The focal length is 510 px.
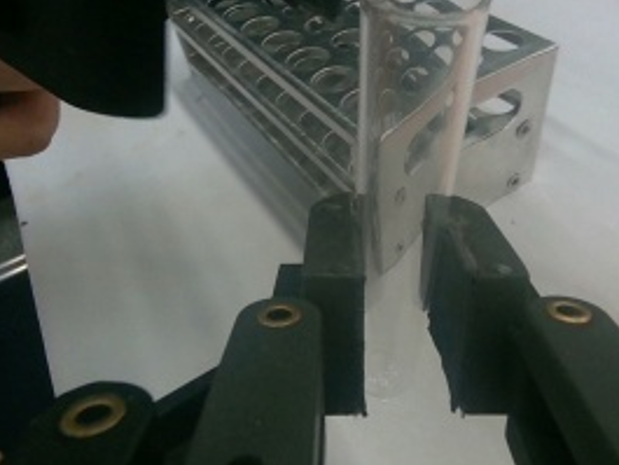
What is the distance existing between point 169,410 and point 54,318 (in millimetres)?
205

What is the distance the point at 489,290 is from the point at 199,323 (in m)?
0.17

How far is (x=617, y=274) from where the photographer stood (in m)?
0.20

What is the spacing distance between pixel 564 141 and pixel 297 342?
0.26 meters

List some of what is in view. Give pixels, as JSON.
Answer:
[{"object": "clear tube", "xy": [412, 139]}]

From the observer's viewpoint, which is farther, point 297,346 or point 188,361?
point 188,361

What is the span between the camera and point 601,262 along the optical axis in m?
0.21

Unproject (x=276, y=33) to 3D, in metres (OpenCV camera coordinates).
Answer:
(-0.015, -0.094, 0.246)

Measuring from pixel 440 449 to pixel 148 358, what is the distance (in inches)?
4.93

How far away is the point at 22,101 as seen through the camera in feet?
0.57

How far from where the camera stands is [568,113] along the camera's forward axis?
11.22 inches

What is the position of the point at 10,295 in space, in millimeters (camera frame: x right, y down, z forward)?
(-184, 39, 330)

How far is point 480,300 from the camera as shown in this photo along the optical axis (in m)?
0.07

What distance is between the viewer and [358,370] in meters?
0.08

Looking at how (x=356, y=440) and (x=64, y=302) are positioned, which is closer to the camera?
(x=356, y=440)

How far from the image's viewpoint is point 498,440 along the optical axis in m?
0.17

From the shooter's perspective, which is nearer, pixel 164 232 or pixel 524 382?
pixel 524 382

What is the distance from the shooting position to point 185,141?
33.0 centimetres
